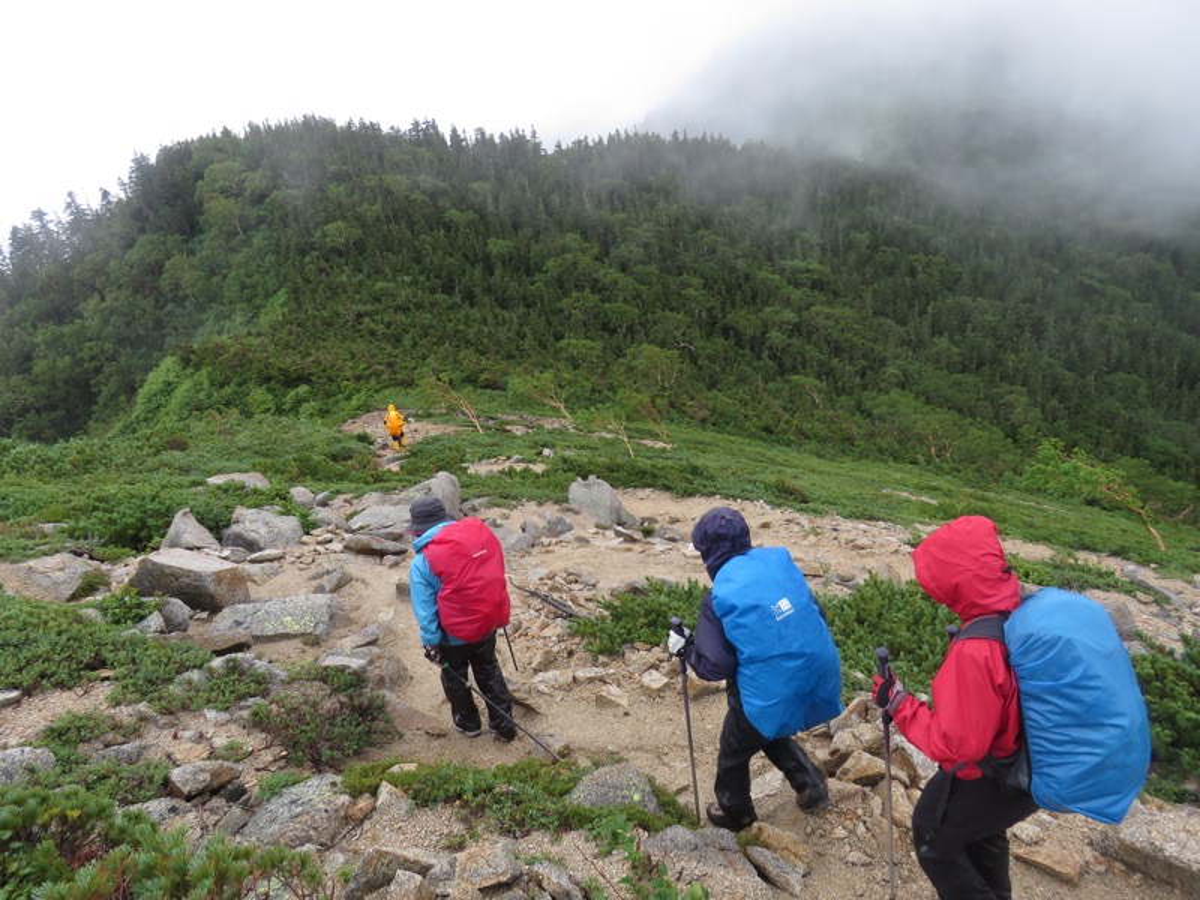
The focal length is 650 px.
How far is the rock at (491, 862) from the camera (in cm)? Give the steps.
Edge pixels: (455, 866), (520, 866)
Real size ≈ 30.8 cm
Apparent size = 520 - 455 = 65 px
Distance from the camera = focal length × real size / apparent size = 650 × 30.8 / 65 = 308.0 cm
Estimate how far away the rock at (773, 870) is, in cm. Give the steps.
Edge pixels: (744, 848), (803, 888)
Real size ≈ 38.0 cm
Apparent size = √((803 - 744)² + (888 - 848)²) = 71 px
Distance from the camera = focal length × real size / apparent size = 650 × 38.0 / 71 = 347.9 cm
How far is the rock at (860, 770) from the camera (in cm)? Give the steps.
Edge pixels: (836, 772), (885, 772)
Real size ≈ 32.4 cm
Apparent size = 885 - 836 = 49 px
Distance from the camera = focal length × real size / apparent size = 650 × 32.4 / 49 = 429.8 cm
